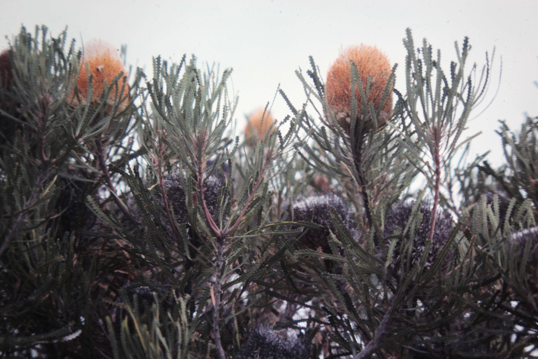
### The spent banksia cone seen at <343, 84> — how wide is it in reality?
7.7 cm

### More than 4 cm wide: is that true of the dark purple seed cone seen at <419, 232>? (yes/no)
yes

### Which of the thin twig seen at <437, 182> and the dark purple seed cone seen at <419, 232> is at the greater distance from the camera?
the dark purple seed cone

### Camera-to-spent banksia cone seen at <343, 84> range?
53.7 cm

